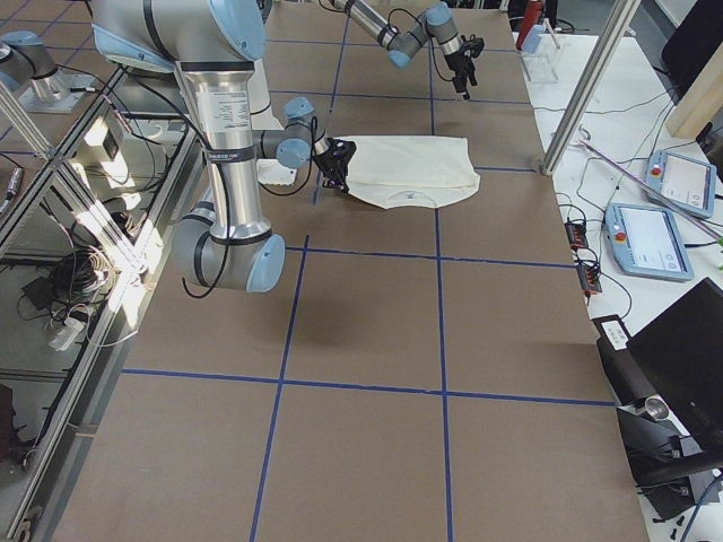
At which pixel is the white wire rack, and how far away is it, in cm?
(540, 64), 200.7 cm
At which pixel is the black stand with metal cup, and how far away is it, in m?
(672, 475), 0.945 m
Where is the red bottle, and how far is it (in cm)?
(530, 17), 198.1 cm
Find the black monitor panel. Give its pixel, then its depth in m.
(680, 347), 0.865 m
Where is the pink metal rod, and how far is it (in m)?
(652, 188), 1.502 m
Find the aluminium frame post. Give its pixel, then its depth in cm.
(621, 19), 101.3 cm
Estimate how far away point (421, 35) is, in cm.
146.2
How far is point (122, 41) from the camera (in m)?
0.632
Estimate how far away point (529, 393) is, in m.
1.004
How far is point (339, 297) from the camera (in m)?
1.157
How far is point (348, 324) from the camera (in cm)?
111.1
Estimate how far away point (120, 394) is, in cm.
99.8
